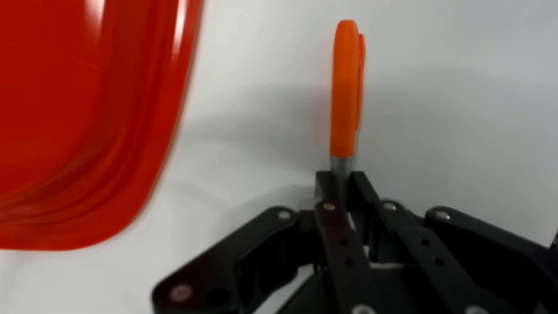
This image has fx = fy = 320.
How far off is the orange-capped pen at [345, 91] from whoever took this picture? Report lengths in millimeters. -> Close to 150 mm.
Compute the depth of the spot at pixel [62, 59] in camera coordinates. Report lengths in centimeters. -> I'd estimate 14.4 cm.
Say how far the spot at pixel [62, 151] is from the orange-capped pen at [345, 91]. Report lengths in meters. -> I'd say 0.135 m.
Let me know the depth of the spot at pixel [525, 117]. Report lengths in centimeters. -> Roughly 18.3 cm from the viewpoint.
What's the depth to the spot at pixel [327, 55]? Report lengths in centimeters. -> The camera is 16.4 cm from the spot at pixel [327, 55].
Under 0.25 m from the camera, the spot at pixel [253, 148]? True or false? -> true
